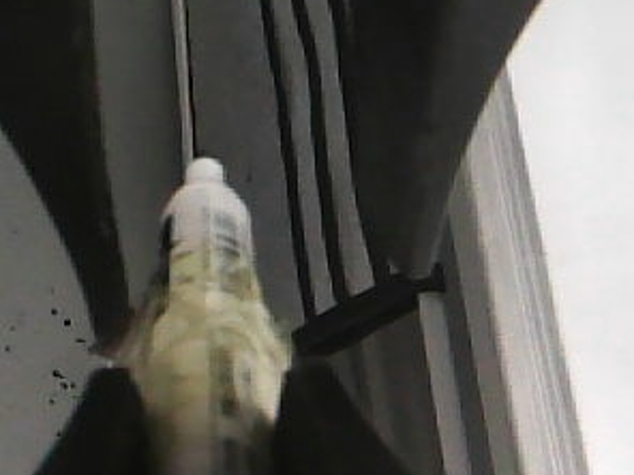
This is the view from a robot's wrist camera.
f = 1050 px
What distance separates point (630, 298) from the camera? Answer: Approx. 12.1 in
Let me know the depth of point (615, 56). Answer: Approx. 12.6 in
Camera distance of point (352, 257)? Answer: Approx. 19.2 in
please estimate depth for point (223, 285) Answer: Approx. 5.4 in
What is the distance between the camera and point (58, 304)? Answer: Approx. 42.7 in
How much more distant than point (313, 373) is point (575, 238)? Answer: Approx. 8.1 in
So how far is point (615, 56) from point (575, 238)? Answer: Approx. 2.2 in
